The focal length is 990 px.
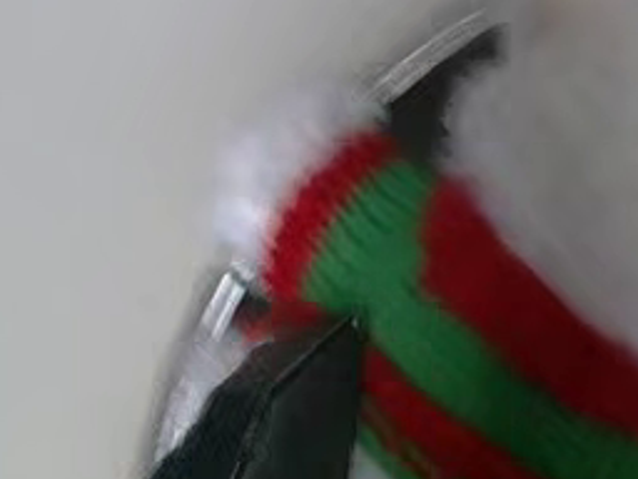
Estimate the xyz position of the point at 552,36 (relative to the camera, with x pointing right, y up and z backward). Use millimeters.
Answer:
(24, 21, -98)

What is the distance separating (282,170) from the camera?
126 mm

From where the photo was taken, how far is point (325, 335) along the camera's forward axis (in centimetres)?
10.7

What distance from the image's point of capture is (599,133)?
0.307ft

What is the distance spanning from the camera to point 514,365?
105mm

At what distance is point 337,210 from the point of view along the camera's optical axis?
120 millimetres

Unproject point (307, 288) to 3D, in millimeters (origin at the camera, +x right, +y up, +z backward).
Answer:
(-1, -6, -121)

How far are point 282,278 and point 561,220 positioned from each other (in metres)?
0.039

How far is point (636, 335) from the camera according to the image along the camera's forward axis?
0.315 ft

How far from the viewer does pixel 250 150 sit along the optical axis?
0.432 feet

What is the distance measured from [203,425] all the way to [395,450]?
39 millimetres

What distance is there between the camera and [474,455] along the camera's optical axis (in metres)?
0.109

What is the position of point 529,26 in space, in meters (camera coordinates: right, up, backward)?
(0.022, 0.023, -0.101)

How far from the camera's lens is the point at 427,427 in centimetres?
11.1
